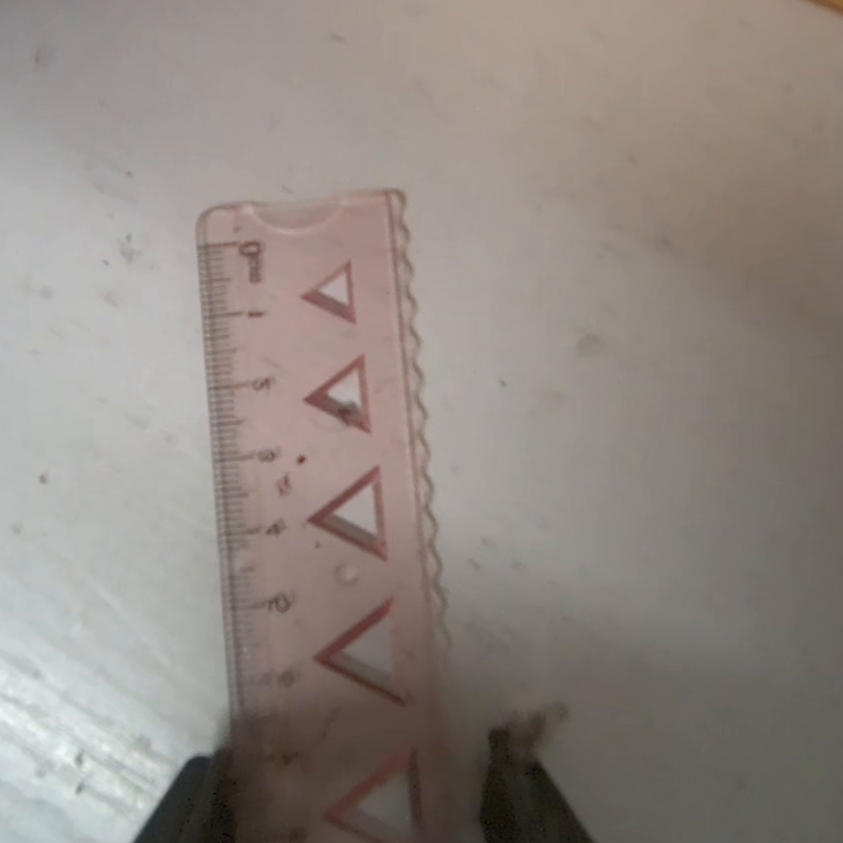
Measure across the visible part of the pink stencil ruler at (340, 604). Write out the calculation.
True size ≈ 2.9 cm
Opposite edges: (223, 610), (438, 600)
Size in pixels = √((438 − 223)² + (610 − 600)²) = 215 px
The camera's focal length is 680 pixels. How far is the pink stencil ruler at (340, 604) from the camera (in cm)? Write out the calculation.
Depth = focal length × true size / size in pixels = 680 × 2.9 / 215 = 9.2 cm
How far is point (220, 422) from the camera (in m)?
0.094
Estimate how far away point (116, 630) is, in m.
0.092
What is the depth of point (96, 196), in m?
0.095
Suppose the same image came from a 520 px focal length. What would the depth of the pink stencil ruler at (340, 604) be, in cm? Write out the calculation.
Depth = focal length × true size / size in pixels = 520 × 2.9 / 215 = 7.0 cm
